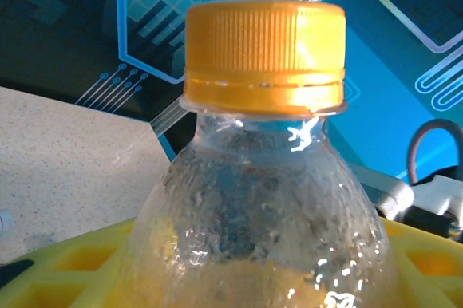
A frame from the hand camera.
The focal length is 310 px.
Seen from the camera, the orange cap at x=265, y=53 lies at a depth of 6.6 centimeters.
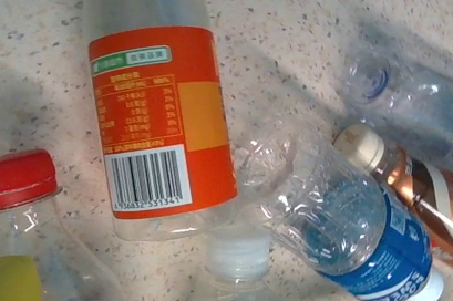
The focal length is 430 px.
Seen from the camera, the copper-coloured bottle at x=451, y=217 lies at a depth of 27.3 centimeters.
